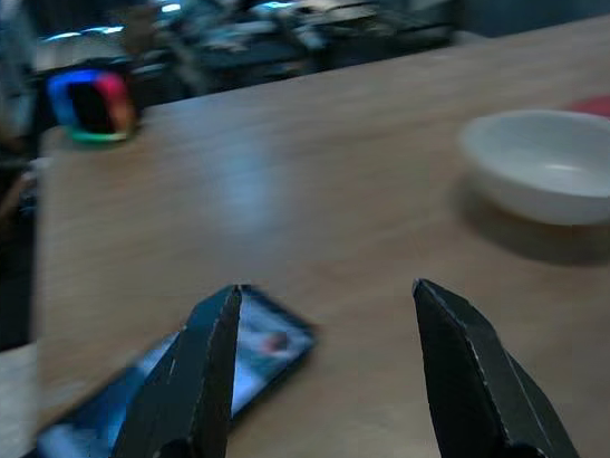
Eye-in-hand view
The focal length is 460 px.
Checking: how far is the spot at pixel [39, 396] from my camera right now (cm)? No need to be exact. 27 cm
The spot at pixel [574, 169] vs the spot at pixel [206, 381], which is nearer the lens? the spot at pixel [206, 381]
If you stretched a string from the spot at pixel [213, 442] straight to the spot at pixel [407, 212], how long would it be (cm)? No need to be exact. 34 cm
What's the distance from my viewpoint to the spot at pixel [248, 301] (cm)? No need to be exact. 30 cm
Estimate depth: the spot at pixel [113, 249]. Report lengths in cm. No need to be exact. 38 cm
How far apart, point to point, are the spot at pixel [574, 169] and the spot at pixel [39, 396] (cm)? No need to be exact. 45 cm
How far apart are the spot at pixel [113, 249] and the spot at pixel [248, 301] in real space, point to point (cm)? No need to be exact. 15 cm
